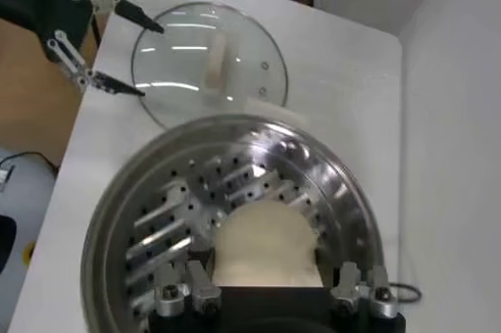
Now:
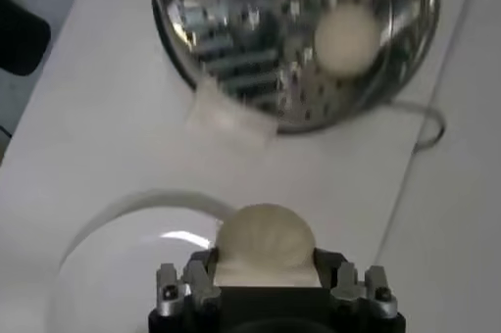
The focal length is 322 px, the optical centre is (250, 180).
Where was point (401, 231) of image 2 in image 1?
out of view
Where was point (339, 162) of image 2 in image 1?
hidden
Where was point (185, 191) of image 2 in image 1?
out of view
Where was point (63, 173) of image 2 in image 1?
out of view
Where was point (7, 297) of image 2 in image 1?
out of view
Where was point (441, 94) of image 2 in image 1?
[405, 223]
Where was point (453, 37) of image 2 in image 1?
[397, 165]
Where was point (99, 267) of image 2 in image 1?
out of view
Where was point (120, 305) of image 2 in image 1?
out of view
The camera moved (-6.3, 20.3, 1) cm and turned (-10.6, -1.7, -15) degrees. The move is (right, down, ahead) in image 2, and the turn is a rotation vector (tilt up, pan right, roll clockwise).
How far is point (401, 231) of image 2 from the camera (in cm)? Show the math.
Same point in image 1: out of view, so can't triangulate
Depth ≈ 56.5 cm
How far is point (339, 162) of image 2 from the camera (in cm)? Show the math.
Same point in image 1: hidden, so can't triangulate
Depth ≈ 54.6 cm
